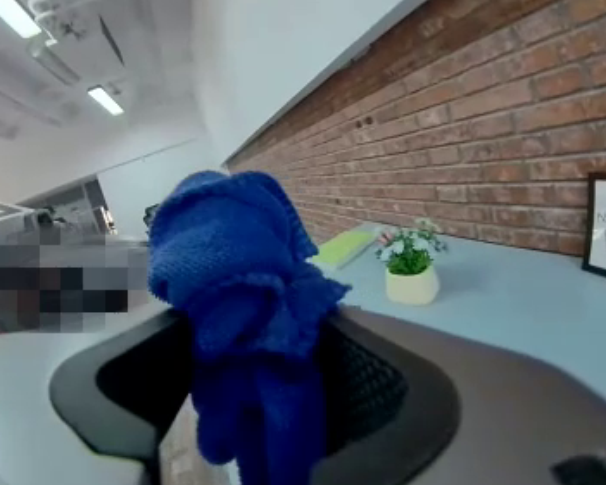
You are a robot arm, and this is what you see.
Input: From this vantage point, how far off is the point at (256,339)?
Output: 0.081 metres.
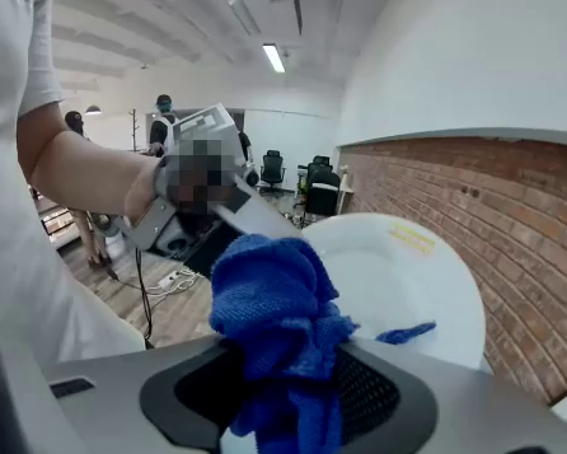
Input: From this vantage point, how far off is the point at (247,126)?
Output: 4.837 metres.
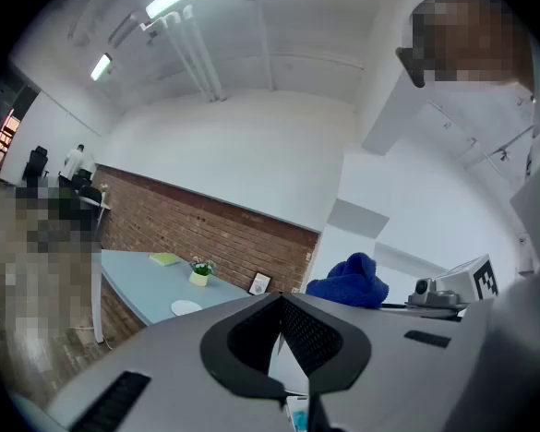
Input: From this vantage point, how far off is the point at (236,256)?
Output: 1.198 metres.
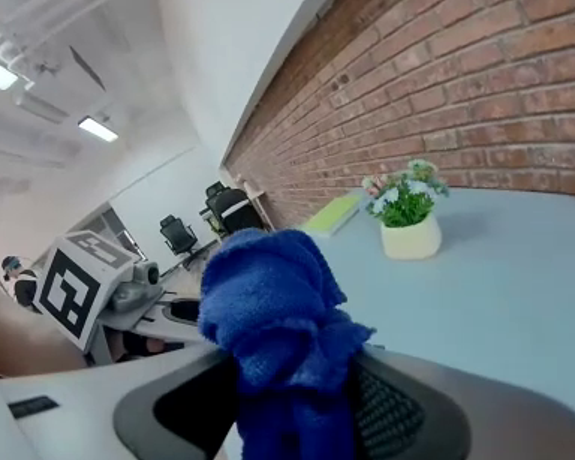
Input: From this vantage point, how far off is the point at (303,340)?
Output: 0.084 metres.
